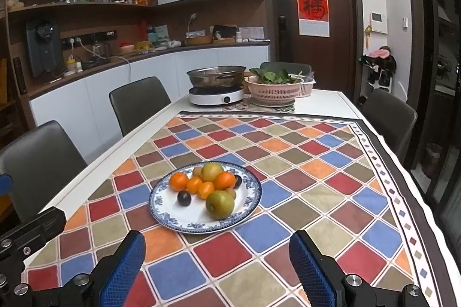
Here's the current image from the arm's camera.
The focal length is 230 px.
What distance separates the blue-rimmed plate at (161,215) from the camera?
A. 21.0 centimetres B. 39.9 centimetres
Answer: B
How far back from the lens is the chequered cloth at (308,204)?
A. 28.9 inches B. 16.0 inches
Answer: B
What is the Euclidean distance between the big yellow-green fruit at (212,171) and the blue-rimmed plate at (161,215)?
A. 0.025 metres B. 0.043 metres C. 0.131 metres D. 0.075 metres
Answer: C
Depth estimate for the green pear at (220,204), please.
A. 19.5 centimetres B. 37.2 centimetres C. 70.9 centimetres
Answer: B
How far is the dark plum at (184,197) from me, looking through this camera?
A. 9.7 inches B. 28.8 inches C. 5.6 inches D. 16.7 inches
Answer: D
